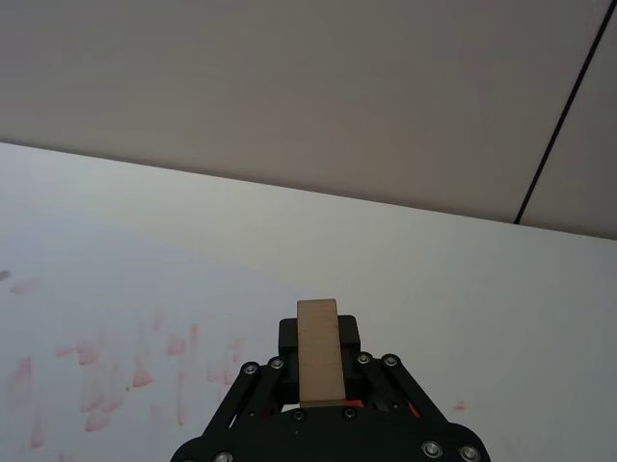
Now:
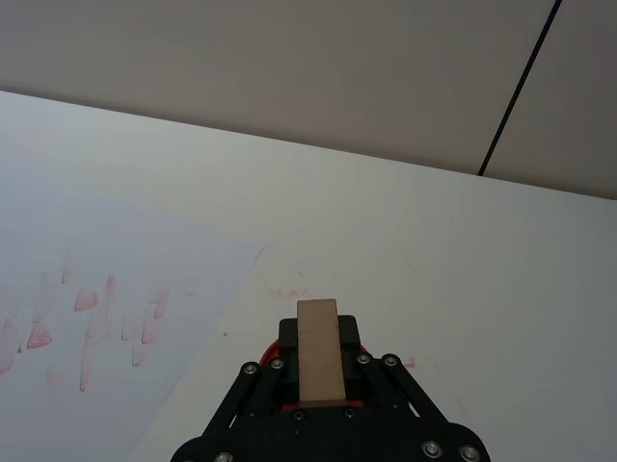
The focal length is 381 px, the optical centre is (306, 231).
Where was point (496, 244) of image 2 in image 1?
[535, 291]
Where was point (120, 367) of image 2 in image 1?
[208, 403]
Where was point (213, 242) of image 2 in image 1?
[277, 291]
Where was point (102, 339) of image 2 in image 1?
[191, 378]
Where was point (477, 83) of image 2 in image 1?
[510, 143]
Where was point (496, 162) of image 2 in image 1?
[531, 210]
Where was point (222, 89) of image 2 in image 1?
[277, 152]
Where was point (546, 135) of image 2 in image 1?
[579, 186]
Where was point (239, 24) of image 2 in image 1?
[295, 99]
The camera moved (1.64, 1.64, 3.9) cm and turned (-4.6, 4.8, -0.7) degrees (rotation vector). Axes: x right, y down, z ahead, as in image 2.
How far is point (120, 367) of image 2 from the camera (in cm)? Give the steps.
Same point in image 1: (208, 403)
Lens distortion: small
With the camera's turn undone = (208, 403) rotated by (4.6, -4.8, 0.7) degrees = (175, 370)
Parallax in x = 175 - 120 = 55 px
Pixels from centre = 175 - 306 = -131 px
Depth = (focal length × move right - pixels from centre × move ahead) / parallax = (381 × 1.64 - (-131) × 3.9) / 55 = (624.84 - (-510.9)) / 55 = 1135.74 / 55 = 20.6 cm
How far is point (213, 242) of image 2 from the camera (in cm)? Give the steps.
Same point in image 1: (277, 291)
Lens distortion: small
With the camera's turn undone = (277, 291) rotated by (4.6, -4.8, 0.7) degrees = (244, 260)
Parallax in x = 244 - 213 = 31 px
Pixels from centre = 244 - 306 = -62 px
Depth = (focal length × move right - pixels from centre × move ahead) / parallax = (381 × 1.64 - (-62) × 3.9) / 31 = (624.84 - (-241.8)) / 31 = 866.64 / 31 = 28.0 cm
